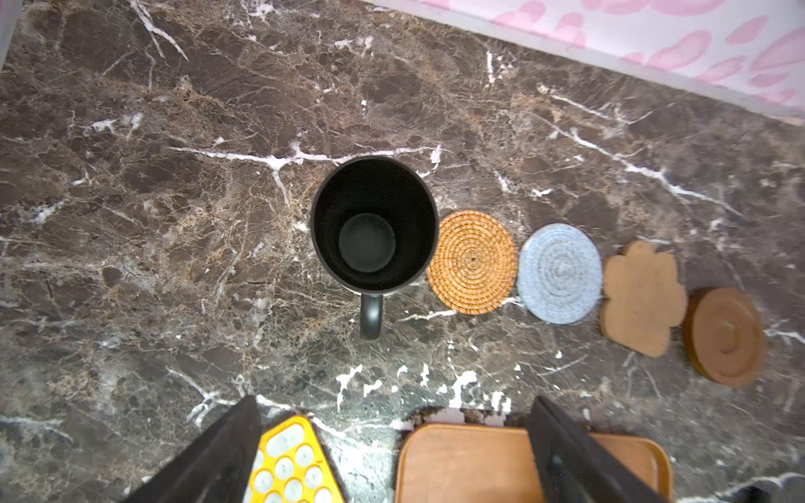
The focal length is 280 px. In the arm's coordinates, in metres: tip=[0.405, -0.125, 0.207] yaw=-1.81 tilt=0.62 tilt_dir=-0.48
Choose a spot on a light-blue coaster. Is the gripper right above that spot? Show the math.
Light-blue coaster: at (560, 276)
Spot straight below the gripper: (357, 332)
Error right in the picture ≈ 0.229 m
Error up in the picture ≈ 0.053 m
Picture right, in the arm's axes = (cos(yaw), sin(yaw)) = (cos(-1.81), sin(-1.81)) = (-0.237, -0.972)
Picture up, in the arm's axes = (-sin(yaw), cos(yaw)) = (0.972, -0.237)
Move = error right · picture right + error up · picture up = 0.229 · (-0.237, -0.972) + 0.053 · (0.972, -0.237) = (-0.003, -0.235) m
Target = tip + move = (0.405, -0.125) + (-0.003, -0.235) = (0.402, -0.360) m
Distance to move = √((-0.003)² + (-0.235)²) = 0.235 m
Lined up (within 0.02 m)? 0.235 ≥ 0.02, so no
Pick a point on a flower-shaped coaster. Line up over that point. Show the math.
Flower-shaped coaster: at (647, 299)
Spot straight below the gripper: (357, 332)
Error right in the picture ≈ 0.343 m
Error up in the picture ≈ 0.027 m
Picture right, in the arm's axes = (cos(yaw), sin(yaw)) = (cos(-1.81), sin(-1.81)) = (-0.237, -0.972)
Picture up, in the arm's axes = (-sin(yaw), cos(yaw)) = (0.972, -0.237)
Move = error right · picture right + error up · picture up = 0.343 · (-0.237, -0.972) + 0.027 · (0.972, -0.237) = (-0.055, -0.340) m
Target = tip + move = (0.405, -0.125) + (-0.055, -0.340) = (0.350, -0.465) m
Distance to move = √((-0.055)² + (-0.340)²) = 0.344 m
Lined up before moving (within 0.02 m)? 0.344 ≥ 0.02, so no
